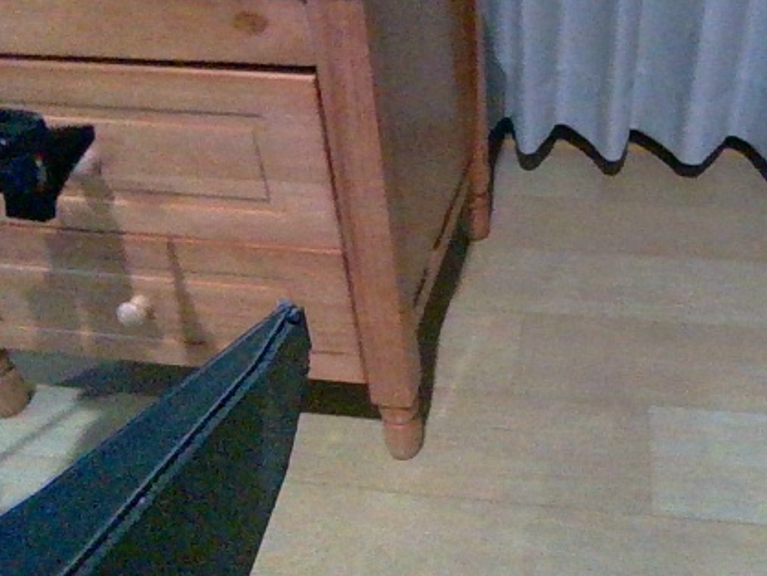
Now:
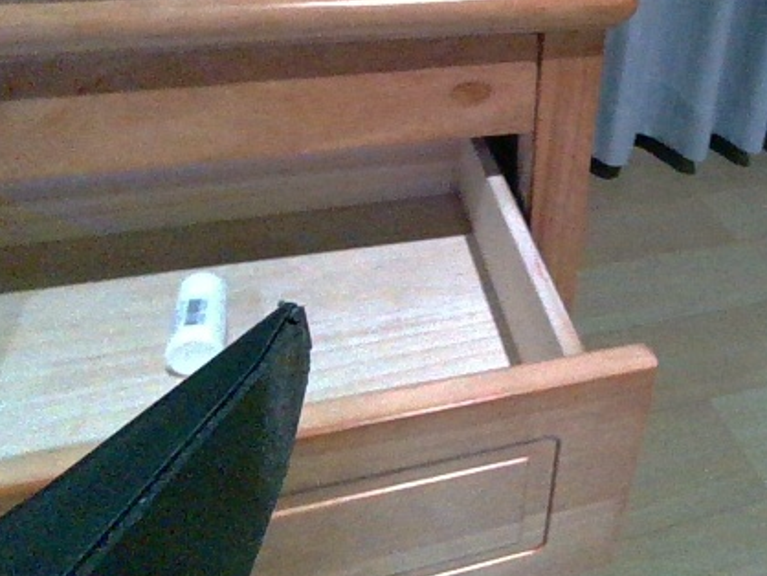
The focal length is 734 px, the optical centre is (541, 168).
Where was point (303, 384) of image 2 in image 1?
on the gripper
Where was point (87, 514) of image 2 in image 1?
on the gripper
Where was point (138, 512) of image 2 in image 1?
on the gripper
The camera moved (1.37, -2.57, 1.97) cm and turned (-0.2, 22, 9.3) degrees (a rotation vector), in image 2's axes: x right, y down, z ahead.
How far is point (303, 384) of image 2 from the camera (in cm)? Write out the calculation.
Same point in image 1: it moves with the camera, so can't triangulate
Depth ≈ 10.1 cm
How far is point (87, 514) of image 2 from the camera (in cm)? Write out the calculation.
Same point in image 1: it moves with the camera, so can't triangulate
Depth ≈ 6.3 cm
